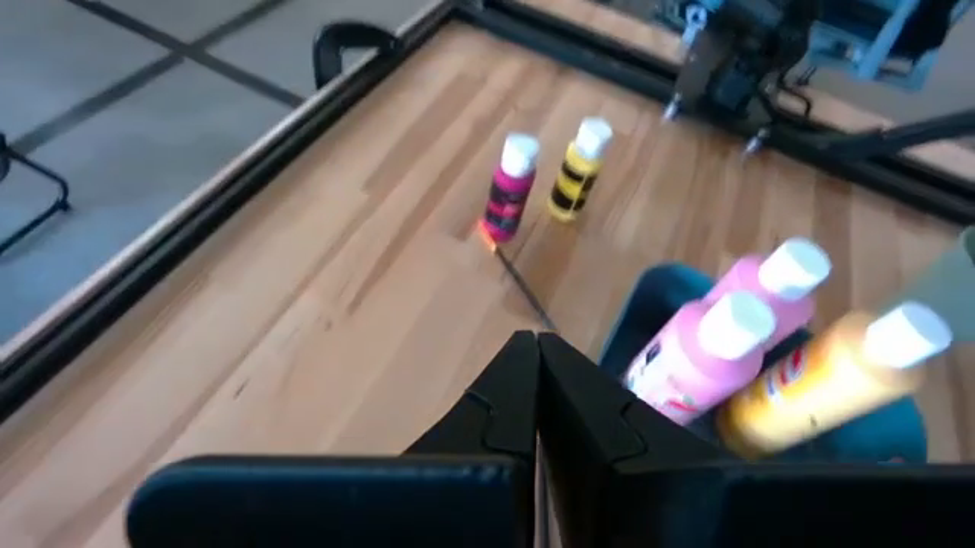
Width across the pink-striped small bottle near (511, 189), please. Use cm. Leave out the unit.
3
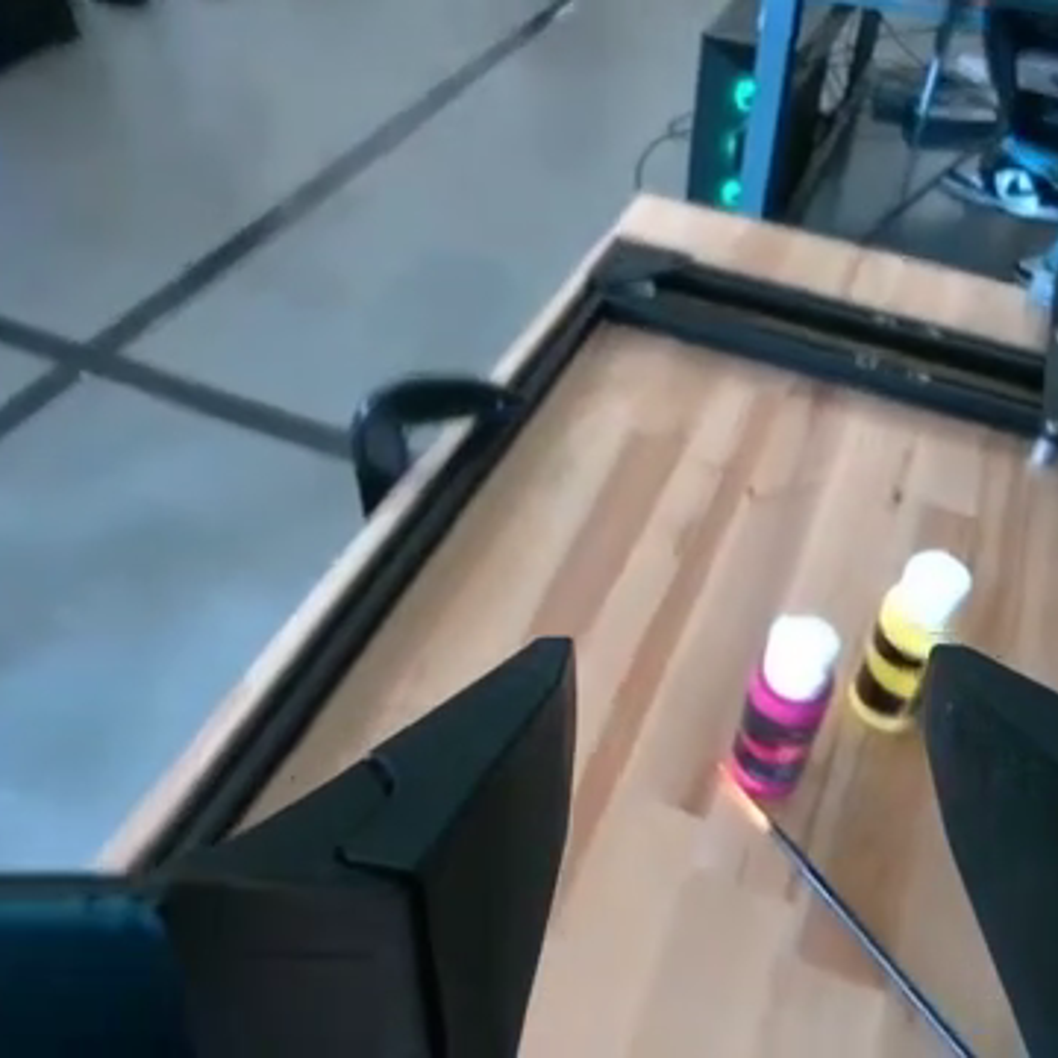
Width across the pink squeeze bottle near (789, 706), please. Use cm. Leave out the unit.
3
